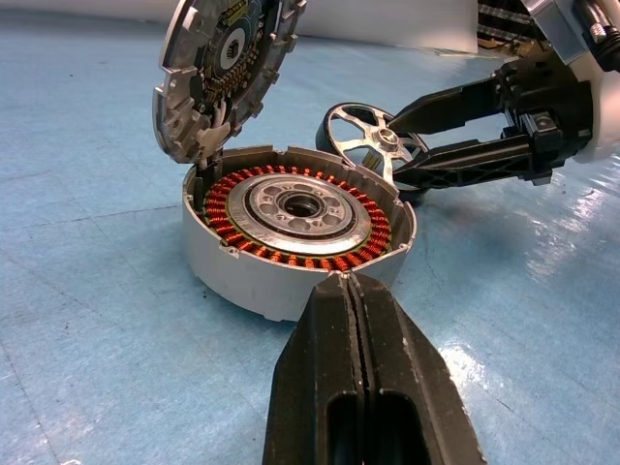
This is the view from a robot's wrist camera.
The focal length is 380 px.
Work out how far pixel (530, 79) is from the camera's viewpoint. 20.1 centimeters.
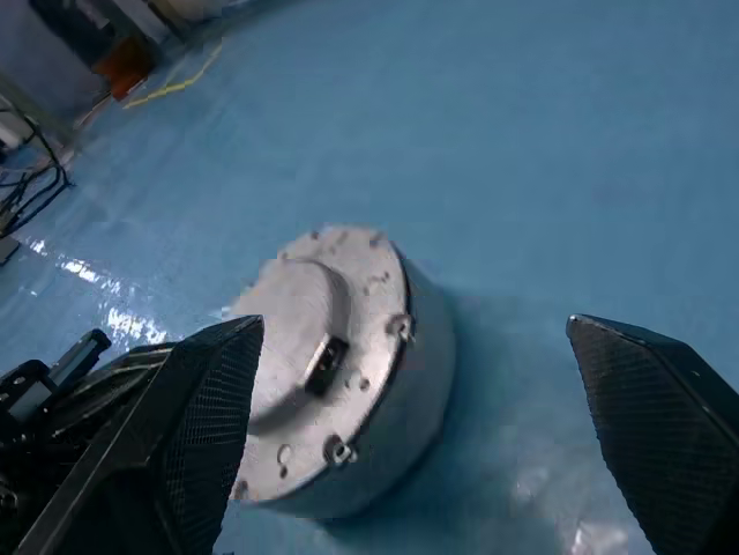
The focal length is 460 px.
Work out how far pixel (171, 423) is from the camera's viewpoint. 6.2 centimeters.
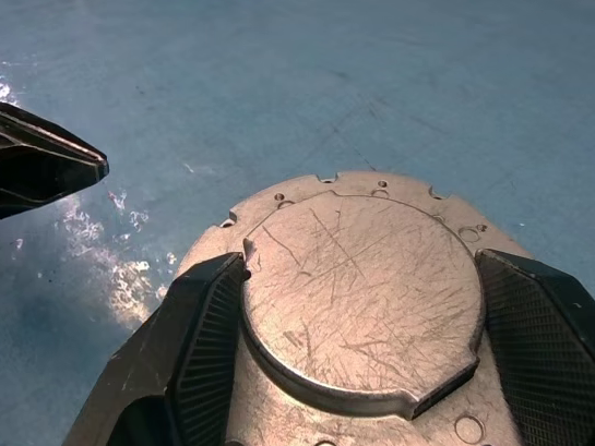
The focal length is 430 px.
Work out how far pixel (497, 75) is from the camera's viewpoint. 24.8 centimeters.
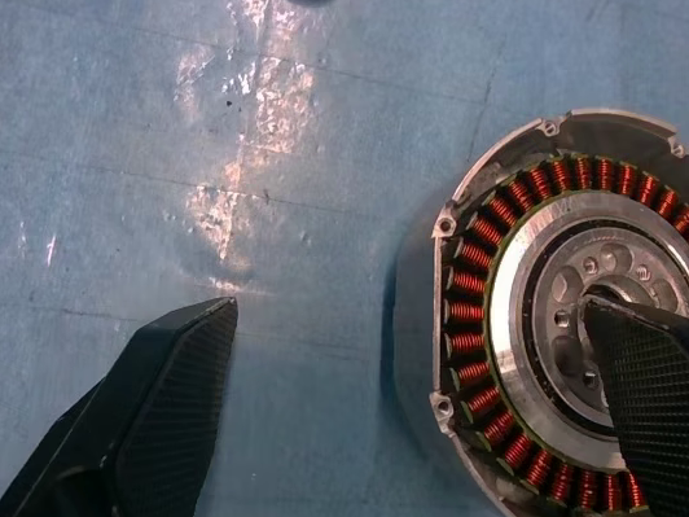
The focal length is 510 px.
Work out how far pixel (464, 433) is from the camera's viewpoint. 10.3 centimeters.
